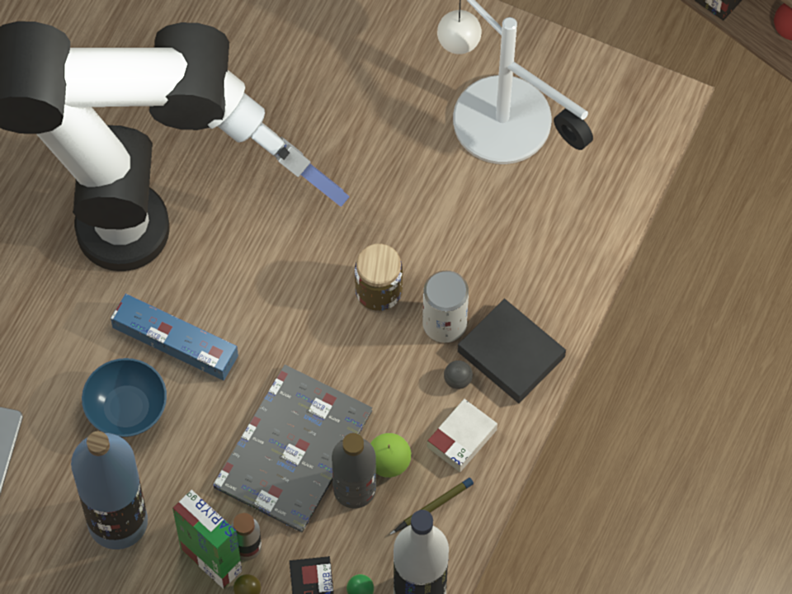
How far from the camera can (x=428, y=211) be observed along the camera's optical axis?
4318 millimetres

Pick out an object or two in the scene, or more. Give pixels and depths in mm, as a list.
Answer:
- book (291, 448): 4142 mm
- box (174, 337): 4189 mm

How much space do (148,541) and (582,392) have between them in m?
1.055

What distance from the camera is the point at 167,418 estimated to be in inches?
164.36

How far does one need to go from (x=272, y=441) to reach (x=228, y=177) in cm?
44.7

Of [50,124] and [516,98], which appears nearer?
[50,124]

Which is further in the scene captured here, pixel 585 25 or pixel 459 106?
pixel 585 25

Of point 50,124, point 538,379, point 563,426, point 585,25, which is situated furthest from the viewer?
point 585,25

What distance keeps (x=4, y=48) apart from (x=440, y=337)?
0.804 metres

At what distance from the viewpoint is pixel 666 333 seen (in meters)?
4.926

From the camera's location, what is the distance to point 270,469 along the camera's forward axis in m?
4.128

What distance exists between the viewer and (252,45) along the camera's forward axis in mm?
4439

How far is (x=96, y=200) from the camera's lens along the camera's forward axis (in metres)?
4.083

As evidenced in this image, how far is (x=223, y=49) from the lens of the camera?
13.313 ft

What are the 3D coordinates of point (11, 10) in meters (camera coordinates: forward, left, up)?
(4.464, 0.607, 0.452)

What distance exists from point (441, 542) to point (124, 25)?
1.077 metres

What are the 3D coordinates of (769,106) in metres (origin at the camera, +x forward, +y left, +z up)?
(5.114, -0.675, 0.344)

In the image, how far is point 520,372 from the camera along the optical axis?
417.5 cm
